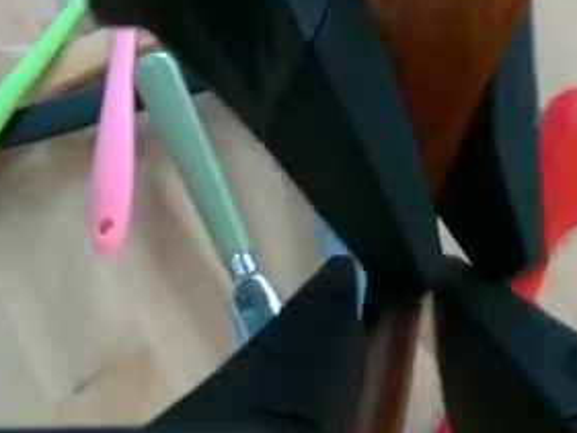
Input: What is the depth value of the point at <116, 276>?
Output: 284 millimetres
Input: What is the depth value of the point at <387, 144>?
Output: 86 millimetres
Input: What is the depth value of the point at <405, 245>?
Output: 88 millimetres
Input: What is the depth value of the point at <543, 337>?
Output: 75 millimetres
Input: What is the depth value of the point at <165, 401>?
Output: 262 millimetres
